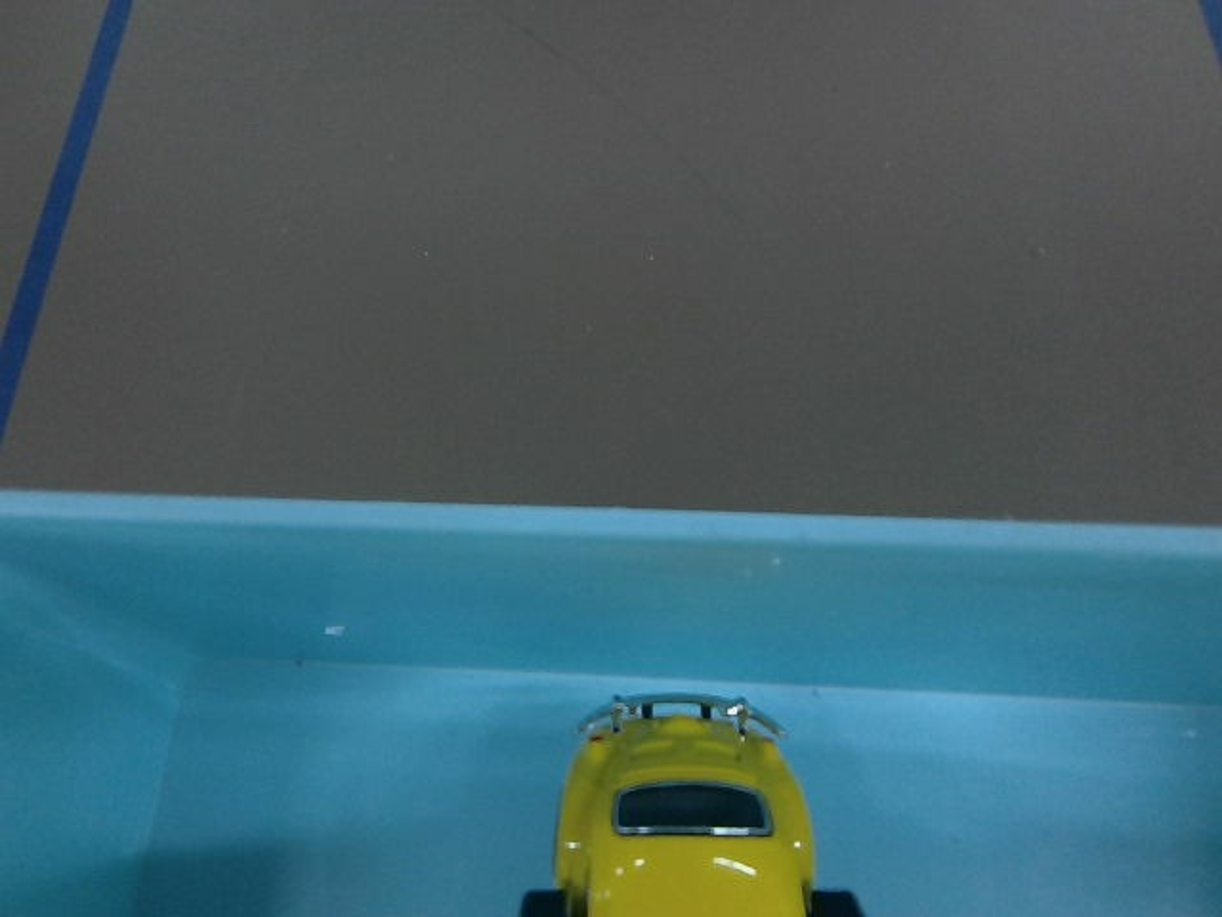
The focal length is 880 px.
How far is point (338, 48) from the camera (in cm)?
32.2
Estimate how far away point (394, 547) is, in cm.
15.2
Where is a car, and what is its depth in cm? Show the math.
Location: (684, 820)
Endpoints: (562, 805), (804, 805)
Apparent size = 804 - 562 = 242 px
Actual size ≈ 4.0 cm
Distance = focal length · actual size / apparent size = 880 · 4.0 / 242 = 14.5 cm
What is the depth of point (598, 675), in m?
0.225
